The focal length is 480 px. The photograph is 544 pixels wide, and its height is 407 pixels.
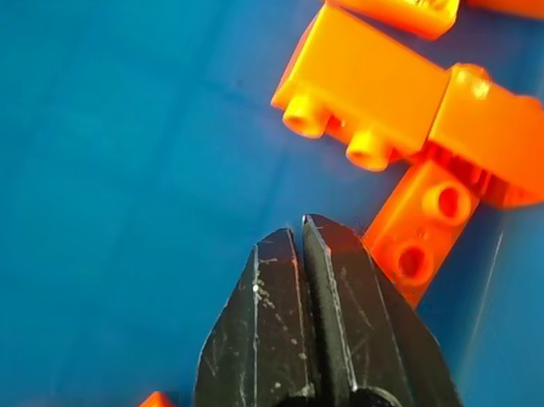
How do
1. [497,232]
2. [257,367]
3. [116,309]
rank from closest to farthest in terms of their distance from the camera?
[257,367], [116,309], [497,232]

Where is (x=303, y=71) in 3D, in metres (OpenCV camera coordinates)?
(0.006, -0.027, 0.099)

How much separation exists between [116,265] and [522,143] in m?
0.092

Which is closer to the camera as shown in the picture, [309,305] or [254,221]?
[309,305]

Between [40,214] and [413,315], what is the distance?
0.079m

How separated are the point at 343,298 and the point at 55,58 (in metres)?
0.083

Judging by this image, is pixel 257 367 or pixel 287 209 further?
pixel 287 209

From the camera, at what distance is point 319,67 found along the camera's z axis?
99 millimetres

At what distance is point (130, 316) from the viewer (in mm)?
102

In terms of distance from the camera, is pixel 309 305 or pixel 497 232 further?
pixel 497 232

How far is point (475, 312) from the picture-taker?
119 millimetres

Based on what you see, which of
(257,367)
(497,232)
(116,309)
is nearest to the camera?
(257,367)

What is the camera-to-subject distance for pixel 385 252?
107 millimetres

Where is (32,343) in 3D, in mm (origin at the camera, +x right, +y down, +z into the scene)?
(-49, 29, 97)

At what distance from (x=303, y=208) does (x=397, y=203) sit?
2.1 cm

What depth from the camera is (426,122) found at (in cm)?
10.1

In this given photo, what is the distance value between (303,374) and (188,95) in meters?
0.072

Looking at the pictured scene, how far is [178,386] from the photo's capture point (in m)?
0.103

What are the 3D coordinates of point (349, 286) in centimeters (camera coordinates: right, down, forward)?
(1.1, 1.2, 7.1)

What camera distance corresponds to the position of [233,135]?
11.2cm

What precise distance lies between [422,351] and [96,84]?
8.7cm

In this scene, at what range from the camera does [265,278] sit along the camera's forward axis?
76 mm

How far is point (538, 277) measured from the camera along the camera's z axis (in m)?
0.109
